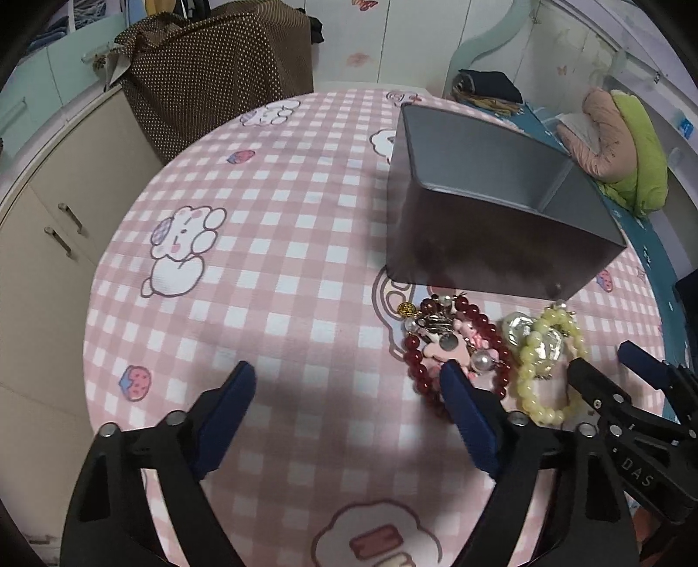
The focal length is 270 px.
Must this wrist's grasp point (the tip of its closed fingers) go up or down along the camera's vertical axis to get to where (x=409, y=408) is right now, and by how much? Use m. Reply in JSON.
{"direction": "down", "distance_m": 0.021}

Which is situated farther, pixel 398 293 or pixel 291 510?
pixel 398 293

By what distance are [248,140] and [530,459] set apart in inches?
11.93

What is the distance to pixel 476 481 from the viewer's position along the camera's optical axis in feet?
0.33

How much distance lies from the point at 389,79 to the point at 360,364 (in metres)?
1.56

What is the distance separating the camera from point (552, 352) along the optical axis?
0.393 ft

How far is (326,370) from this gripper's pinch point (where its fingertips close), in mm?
12

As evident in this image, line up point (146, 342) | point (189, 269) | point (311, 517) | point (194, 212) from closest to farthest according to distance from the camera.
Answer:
1. point (311, 517)
2. point (146, 342)
3. point (189, 269)
4. point (194, 212)

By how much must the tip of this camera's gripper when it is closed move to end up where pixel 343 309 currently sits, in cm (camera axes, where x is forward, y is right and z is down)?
(1.3, -0.3, -2.6)

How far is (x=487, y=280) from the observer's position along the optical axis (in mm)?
141

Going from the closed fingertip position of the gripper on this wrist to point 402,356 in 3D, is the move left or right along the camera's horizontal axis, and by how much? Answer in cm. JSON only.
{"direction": "right", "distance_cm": 2.7}

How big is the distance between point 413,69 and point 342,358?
5.159 ft

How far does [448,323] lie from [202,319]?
134 mm

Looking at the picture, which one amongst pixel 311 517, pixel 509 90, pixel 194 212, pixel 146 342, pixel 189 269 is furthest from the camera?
pixel 509 90

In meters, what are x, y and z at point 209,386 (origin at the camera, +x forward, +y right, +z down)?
(0.118, -0.072, 0.048)

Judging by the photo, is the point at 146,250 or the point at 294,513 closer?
the point at 294,513

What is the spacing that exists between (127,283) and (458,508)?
244mm

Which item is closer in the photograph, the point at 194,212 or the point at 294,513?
the point at 294,513

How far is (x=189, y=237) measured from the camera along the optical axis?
0.16 m

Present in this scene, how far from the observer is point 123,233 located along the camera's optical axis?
16.5 cm

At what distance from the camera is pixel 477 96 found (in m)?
0.94

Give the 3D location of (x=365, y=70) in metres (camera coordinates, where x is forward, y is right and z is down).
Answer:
(1.070, 0.079, -1.170)

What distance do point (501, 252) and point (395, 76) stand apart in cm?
151.8

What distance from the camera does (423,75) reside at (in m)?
1.08

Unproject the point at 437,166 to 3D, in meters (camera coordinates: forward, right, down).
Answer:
(0.179, 0.065, -0.094)

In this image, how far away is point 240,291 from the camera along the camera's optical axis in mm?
145

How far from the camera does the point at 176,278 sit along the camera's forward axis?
0.15 m
